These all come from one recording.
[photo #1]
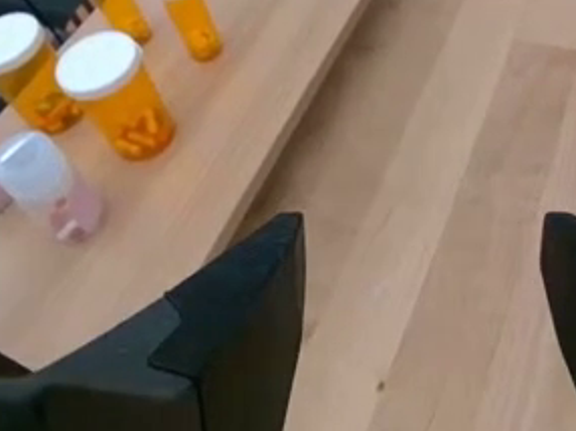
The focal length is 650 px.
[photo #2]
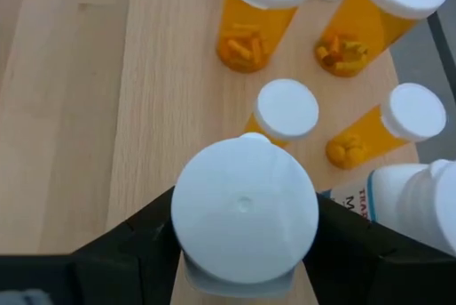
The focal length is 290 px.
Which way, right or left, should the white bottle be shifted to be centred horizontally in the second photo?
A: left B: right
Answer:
A
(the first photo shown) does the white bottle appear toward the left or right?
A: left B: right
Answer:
A
